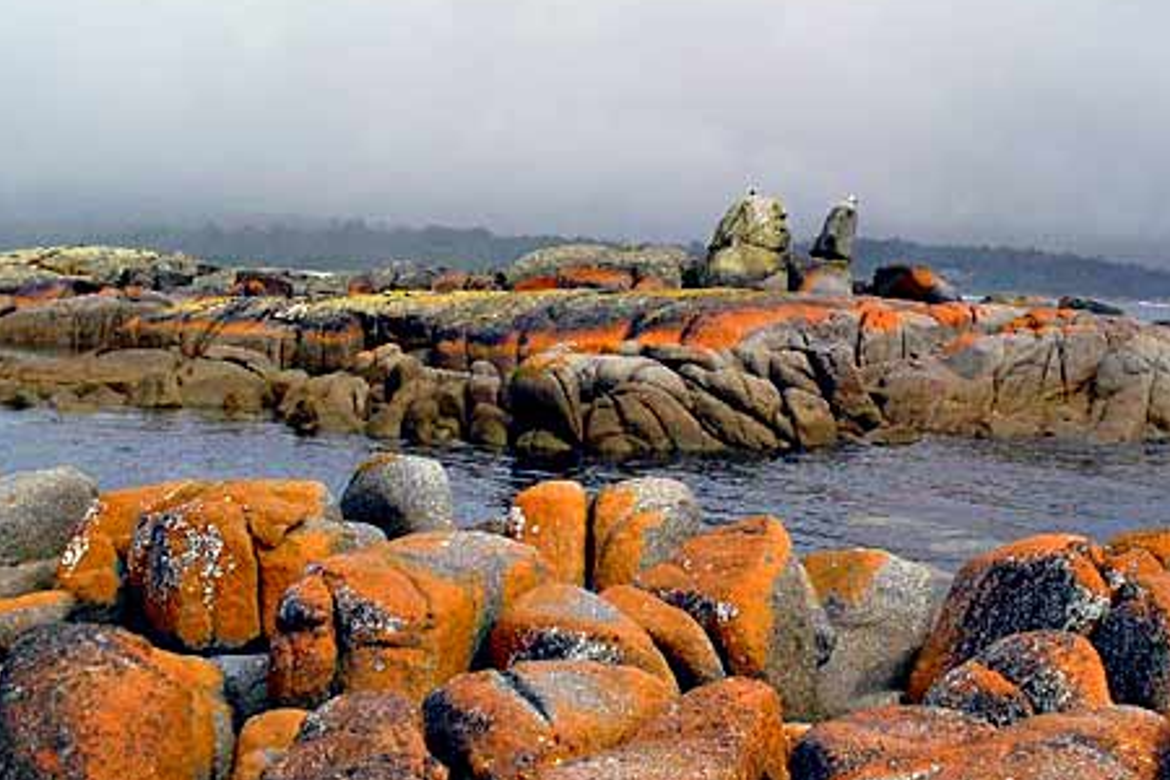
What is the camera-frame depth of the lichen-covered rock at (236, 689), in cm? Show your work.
Edge pixels: (240, 653), (240, 726)
Actual span across the view ≈ 28.3 cm
Apparent span = 726 - 653 = 73 px
Focal length ≈ 1260 px
Distance from the camera = focal length × actual span / apparent span = 1260 × 28.3 / 73 = 488.5 cm
